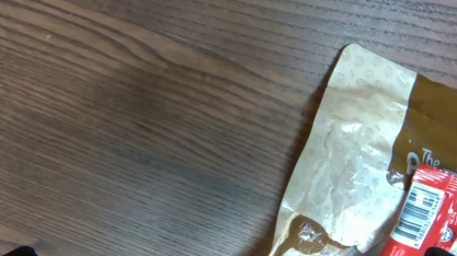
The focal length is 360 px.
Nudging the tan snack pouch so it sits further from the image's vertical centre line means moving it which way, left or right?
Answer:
Right.
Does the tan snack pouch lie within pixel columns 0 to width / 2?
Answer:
No.
